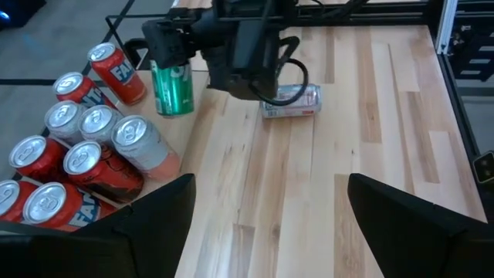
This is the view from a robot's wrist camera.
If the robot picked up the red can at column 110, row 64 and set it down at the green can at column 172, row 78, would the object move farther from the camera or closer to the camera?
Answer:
closer
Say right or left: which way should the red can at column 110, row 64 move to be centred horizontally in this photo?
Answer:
right
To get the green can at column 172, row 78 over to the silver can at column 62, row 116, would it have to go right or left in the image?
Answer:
left
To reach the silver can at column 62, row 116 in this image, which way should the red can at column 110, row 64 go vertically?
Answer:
down
